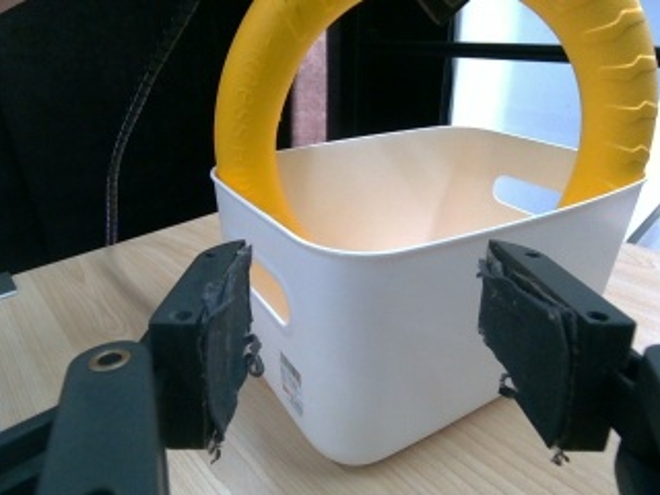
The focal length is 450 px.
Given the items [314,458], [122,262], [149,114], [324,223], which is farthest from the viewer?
[149,114]

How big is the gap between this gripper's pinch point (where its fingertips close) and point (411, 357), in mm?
128

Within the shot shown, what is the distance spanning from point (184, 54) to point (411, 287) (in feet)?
4.035

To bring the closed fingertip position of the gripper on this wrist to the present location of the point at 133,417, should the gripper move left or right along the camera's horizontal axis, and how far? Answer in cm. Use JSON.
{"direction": "left", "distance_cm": 3.3}

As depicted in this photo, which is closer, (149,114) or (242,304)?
(242,304)

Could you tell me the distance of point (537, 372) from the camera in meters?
0.081

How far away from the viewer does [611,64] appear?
0.263 m

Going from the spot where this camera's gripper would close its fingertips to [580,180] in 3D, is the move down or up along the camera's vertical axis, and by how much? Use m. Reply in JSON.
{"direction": "up", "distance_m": 0.051}

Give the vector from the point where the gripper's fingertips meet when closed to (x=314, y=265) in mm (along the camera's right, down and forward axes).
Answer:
(-15, 1, 83)

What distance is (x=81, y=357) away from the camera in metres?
0.067

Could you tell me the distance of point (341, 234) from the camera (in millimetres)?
390

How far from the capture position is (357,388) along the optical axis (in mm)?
223

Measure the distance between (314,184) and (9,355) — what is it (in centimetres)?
28.4

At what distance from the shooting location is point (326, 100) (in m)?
1.614

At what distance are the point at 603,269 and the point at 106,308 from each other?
1.351ft

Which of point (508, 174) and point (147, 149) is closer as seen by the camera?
point (508, 174)

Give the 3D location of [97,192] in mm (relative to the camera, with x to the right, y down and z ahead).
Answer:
(-625, -147, 1199)

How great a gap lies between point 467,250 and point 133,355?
0.169 metres

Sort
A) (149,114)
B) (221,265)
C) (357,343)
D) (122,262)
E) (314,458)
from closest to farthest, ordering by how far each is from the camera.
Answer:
(221,265) → (357,343) → (314,458) → (122,262) → (149,114)

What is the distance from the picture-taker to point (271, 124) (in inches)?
11.37

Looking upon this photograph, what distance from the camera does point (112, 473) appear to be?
4.8 centimetres

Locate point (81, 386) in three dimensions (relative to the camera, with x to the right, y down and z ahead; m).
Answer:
(-0.034, 0.019, 0.061)

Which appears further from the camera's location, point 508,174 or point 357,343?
point 508,174

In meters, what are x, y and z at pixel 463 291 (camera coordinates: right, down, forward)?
(0.066, 0.022, 0.222)

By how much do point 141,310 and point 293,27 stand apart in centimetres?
28.6

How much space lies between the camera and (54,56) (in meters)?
1.033

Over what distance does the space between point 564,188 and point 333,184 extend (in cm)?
18.1
